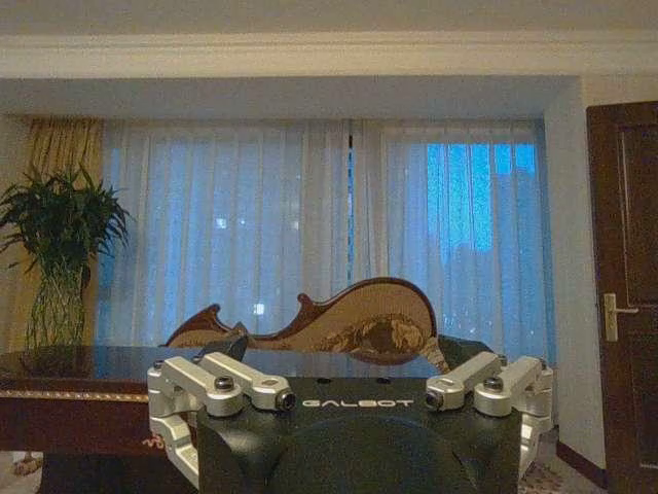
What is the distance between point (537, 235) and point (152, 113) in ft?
10.068

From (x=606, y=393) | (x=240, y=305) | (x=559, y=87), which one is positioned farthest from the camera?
(x=240, y=305)

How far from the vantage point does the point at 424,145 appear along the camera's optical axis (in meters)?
3.245

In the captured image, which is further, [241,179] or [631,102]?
[241,179]

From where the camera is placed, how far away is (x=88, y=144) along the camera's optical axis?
3166 millimetres

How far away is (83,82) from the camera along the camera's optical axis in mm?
2494

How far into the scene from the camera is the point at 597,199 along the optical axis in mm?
2093

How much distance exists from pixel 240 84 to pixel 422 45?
111.7 centimetres

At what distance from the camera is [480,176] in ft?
10.439

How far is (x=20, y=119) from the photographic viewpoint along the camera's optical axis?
309.7 centimetres

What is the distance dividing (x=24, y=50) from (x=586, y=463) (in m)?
4.068

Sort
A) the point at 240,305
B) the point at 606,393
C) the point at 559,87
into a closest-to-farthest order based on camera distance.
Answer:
the point at 606,393 < the point at 559,87 < the point at 240,305

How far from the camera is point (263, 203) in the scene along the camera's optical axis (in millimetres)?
3233

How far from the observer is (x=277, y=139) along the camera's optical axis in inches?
128.67

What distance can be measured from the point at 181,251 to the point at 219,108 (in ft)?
3.803

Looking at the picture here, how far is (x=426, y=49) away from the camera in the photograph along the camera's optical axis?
2.334 meters

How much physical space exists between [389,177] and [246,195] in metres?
1.159

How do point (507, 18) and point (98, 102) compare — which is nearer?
point (507, 18)

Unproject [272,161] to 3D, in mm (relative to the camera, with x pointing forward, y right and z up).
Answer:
(3256, -419, 715)

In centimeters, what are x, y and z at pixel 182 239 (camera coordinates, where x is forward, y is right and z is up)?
(323.8, -114.8, 8.1)

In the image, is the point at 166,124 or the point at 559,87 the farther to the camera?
the point at 166,124

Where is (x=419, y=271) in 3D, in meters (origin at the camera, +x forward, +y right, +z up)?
(3.152, 0.745, -0.171)

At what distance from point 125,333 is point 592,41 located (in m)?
3.717
